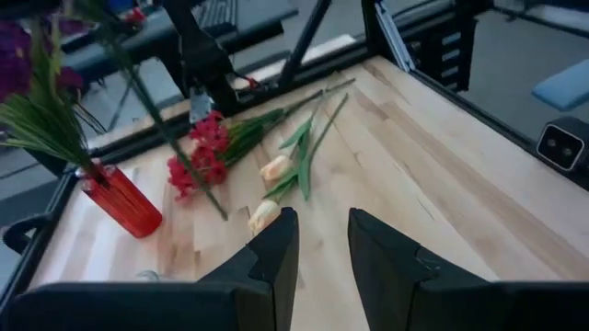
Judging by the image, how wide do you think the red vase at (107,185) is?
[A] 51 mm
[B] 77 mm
[A]
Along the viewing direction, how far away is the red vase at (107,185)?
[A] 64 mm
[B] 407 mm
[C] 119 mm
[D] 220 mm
[B]
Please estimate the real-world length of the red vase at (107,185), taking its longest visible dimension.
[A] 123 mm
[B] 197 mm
[A]
